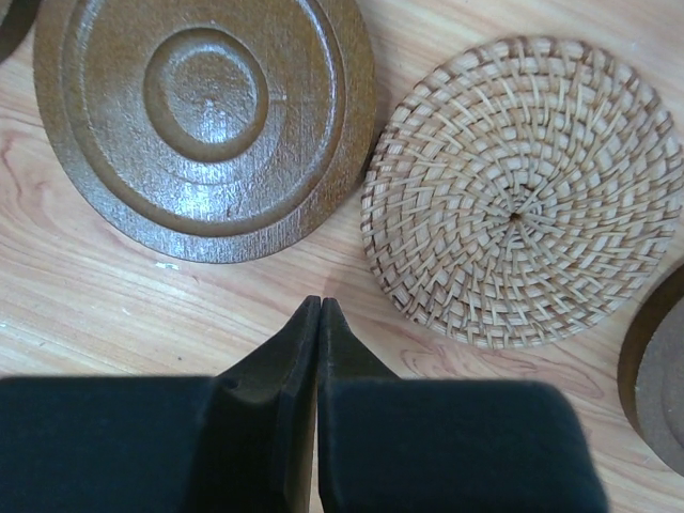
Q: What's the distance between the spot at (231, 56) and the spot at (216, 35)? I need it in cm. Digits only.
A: 0.7
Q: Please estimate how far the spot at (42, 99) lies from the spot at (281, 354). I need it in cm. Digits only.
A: 11.8
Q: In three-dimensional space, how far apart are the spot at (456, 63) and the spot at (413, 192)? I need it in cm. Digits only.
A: 4.2
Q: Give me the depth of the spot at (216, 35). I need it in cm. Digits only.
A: 12.8
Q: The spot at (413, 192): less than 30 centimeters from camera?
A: yep
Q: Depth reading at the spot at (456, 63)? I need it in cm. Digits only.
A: 12.8
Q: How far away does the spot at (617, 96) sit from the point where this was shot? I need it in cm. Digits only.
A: 12.8
